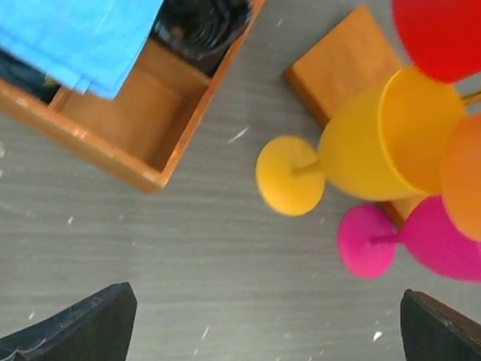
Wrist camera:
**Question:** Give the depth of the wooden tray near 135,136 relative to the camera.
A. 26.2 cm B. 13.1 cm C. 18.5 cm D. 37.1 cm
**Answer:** D.

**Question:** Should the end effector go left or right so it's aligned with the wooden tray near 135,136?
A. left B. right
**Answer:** A.

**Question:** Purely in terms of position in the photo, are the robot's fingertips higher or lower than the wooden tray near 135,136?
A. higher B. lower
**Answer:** B.

